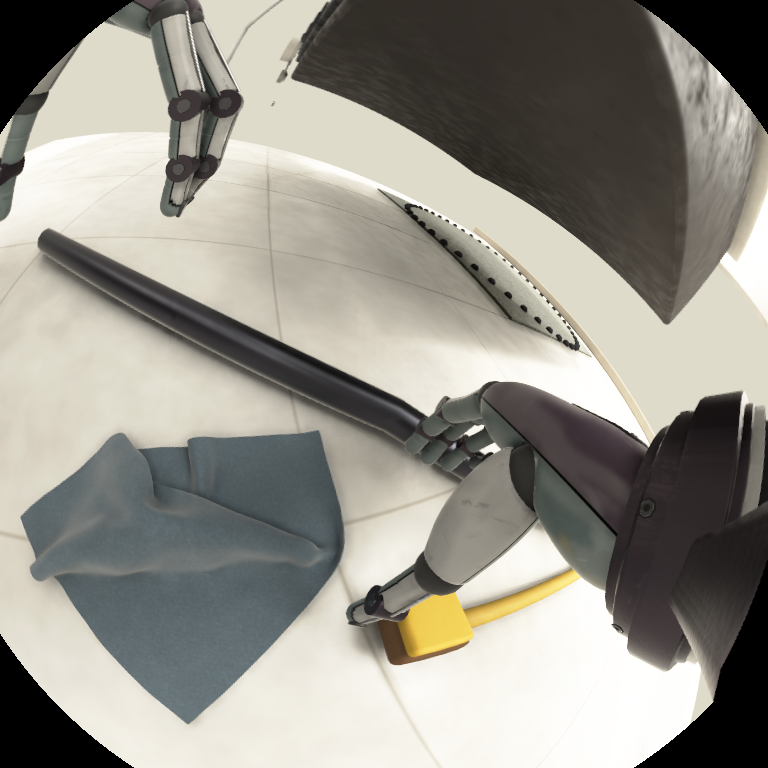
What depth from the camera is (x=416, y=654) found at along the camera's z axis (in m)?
0.11

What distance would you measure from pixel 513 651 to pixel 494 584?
0.08 m

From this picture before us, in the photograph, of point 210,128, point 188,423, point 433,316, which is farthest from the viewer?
point 433,316

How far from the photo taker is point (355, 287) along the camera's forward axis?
0.42 meters

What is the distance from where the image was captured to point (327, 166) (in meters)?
1.37

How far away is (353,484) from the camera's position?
0.706 feet

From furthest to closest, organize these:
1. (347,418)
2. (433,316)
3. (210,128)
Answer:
(433,316) → (347,418) → (210,128)

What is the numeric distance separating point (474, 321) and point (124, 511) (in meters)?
0.65

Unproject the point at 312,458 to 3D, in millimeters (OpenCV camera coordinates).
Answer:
(-57, 59, 209)

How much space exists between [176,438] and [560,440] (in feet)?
0.74

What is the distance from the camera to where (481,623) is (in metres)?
0.16

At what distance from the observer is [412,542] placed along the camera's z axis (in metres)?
0.20

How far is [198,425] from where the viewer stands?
17.7cm

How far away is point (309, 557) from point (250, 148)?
1.77 meters

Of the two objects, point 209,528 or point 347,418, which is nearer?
point 209,528

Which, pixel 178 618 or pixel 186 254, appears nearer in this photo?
pixel 178 618

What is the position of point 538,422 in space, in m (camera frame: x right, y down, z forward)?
(0.048, 0.012, 0.076)

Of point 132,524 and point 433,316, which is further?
point 433,316

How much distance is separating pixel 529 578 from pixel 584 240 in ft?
3.38

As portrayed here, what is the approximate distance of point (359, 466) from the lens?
0.751ft

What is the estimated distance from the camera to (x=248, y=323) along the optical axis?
26.6cm

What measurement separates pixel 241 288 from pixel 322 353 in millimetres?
137

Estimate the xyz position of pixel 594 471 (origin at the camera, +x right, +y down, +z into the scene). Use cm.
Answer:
(4.9, 2.0, 4.9)
